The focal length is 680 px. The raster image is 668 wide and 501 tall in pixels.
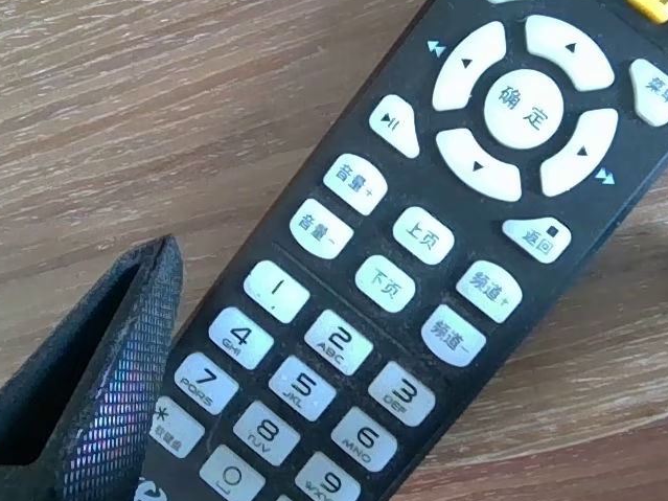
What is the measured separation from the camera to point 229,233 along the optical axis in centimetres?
15.1

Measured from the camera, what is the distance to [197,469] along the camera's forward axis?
0.390 ft

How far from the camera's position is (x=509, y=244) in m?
0.107

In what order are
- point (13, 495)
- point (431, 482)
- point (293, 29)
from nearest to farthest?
point (13, 495) → point (293, 29) → point (431, 482)

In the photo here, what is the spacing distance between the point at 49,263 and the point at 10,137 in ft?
0.101

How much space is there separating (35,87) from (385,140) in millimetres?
94

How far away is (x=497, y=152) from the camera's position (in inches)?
4.22

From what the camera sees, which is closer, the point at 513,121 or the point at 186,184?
the point at 513,121

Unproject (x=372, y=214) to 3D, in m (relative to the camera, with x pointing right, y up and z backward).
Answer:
(0.006, 0.006, -0.111)

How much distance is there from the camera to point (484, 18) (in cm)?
10.9

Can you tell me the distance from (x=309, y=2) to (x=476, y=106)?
54mm

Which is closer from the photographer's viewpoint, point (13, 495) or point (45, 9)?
point (13, 495)

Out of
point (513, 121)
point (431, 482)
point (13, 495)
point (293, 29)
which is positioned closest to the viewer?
point (13, 495)

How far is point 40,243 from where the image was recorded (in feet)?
0.533

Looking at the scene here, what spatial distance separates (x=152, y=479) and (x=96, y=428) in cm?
4.7

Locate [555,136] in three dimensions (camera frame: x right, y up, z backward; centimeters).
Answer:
(3.6, 1.8, -10.9)

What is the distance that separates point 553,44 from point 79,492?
95 millimetres

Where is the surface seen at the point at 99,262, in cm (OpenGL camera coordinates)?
(-5.3, -0.3, -15.8)

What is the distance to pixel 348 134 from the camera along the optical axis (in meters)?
0.111

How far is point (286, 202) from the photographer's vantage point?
114 mm

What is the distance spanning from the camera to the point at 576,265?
10.7cm

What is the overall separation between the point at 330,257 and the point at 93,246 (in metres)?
0.072

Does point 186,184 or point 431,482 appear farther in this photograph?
point 431,482
